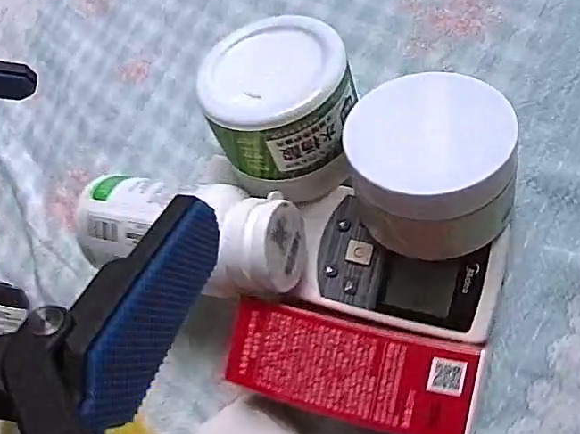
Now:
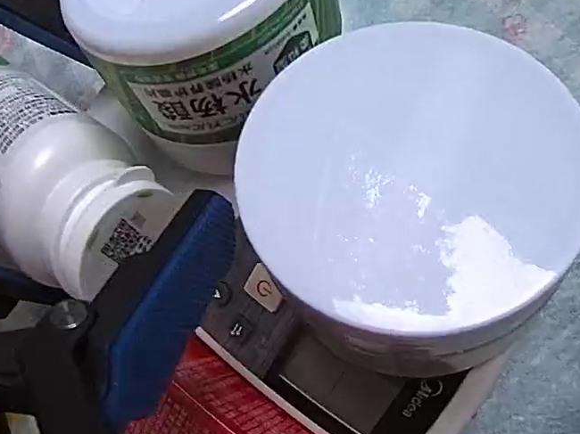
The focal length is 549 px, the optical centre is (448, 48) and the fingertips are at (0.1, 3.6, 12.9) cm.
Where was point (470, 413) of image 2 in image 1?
[500, 282]
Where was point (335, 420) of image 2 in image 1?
[425, 313]
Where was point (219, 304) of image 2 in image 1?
[332, 276]
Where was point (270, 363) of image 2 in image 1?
[375, 297]
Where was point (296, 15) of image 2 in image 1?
[345, 87]
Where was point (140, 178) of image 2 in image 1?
[278, 197]
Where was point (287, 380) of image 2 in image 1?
[389, 302]
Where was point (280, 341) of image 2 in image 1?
[378, 280]
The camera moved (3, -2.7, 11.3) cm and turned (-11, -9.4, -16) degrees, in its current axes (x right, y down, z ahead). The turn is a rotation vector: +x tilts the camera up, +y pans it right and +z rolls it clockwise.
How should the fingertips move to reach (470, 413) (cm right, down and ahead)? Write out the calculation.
In image 1: (500, 282)
Lens distortion: too large to triangulate
Depth ≈ 11.0 cm
Right of the camera ≈ 0.5 cm
Down from the camera ≈ 8.8 cm
From the fingertips = (right, down, depth) − fingertips = (0.5, 8.8, 11.0) − (0.1, 3.6, 12.9) = (0.4, 5.2, -1.9) cm
Is that point where the fingertips would close? no
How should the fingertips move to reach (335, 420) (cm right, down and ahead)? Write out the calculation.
In image 1: (425, 313)
Lens distortion: too large to triangulate
Depth ≈ 11.4 cm
Right of the camera ≈ -2.9 cm
Down from the camera ≈ 9.5 cm
From the fingertips = (right, down, depth) − fingertips = (-2.9, 9.5, 11.4) − (0.1, 3.6, 12.9) = (-3.0, 5.9, -1.5) cm
Is that point where the fingertips would close? no
